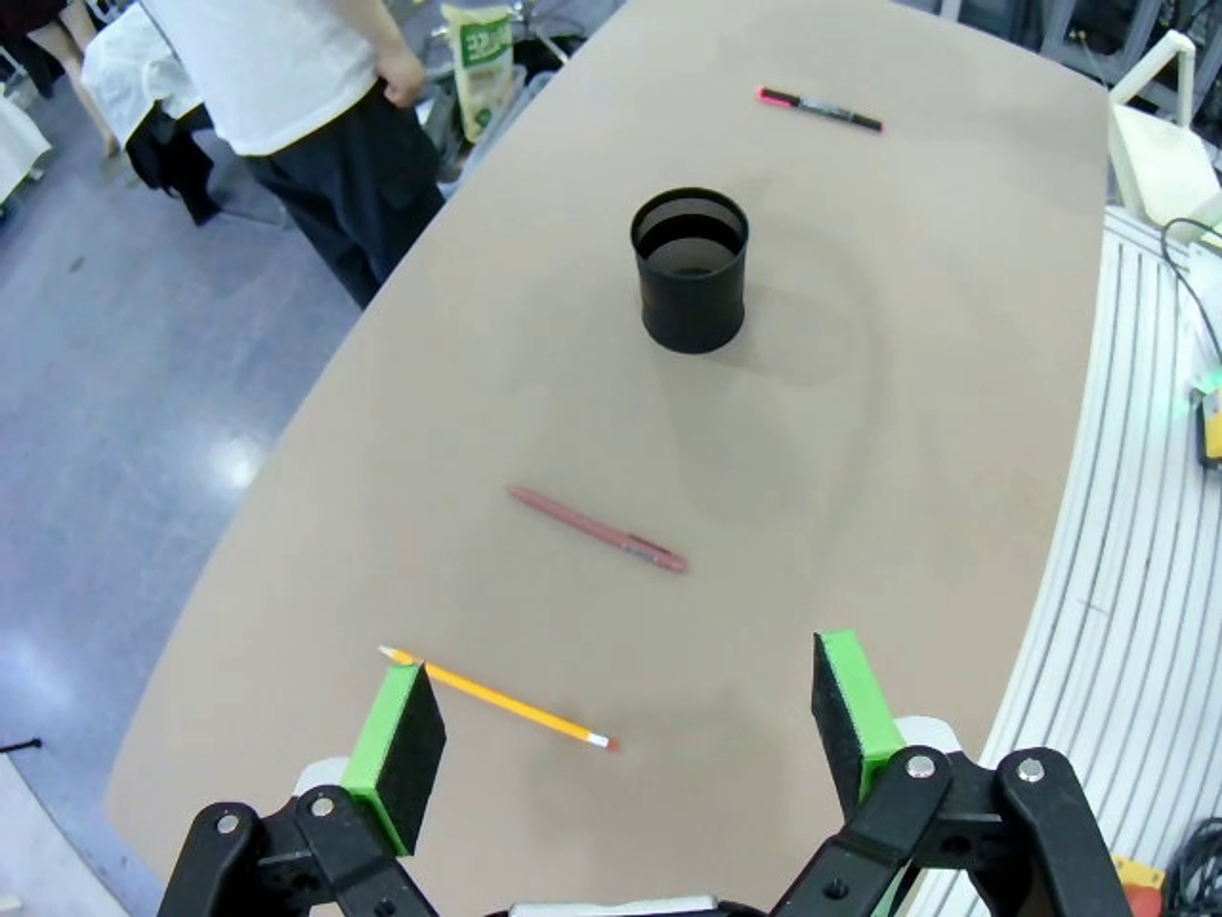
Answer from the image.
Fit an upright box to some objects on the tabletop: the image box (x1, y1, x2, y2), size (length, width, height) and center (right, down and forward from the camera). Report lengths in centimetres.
1. black cup: [630, 187, 748, 353], [9.1, 8.2, 9.8], [6.2, -13.8, 50.8] cm

